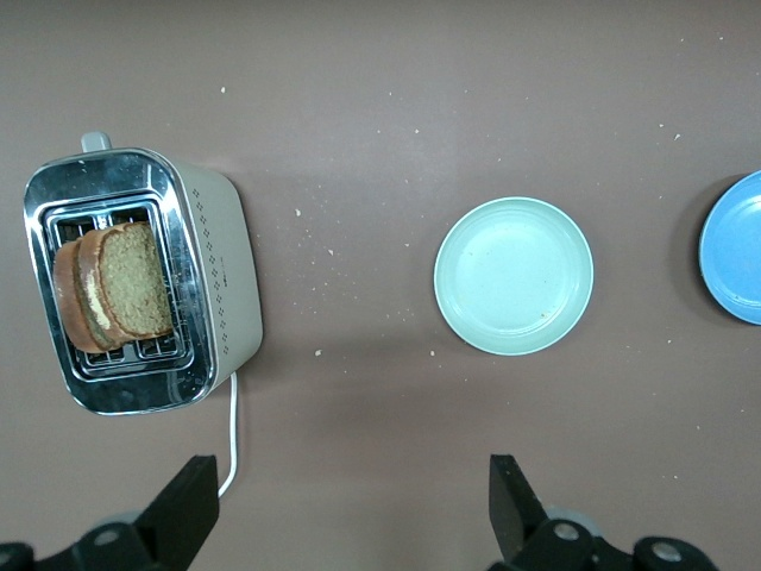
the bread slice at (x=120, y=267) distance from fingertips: 33.1 cm
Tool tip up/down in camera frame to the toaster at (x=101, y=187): up
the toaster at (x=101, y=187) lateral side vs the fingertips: left
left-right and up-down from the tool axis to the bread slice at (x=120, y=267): left: 22.0 cm / up: 6.2 cm
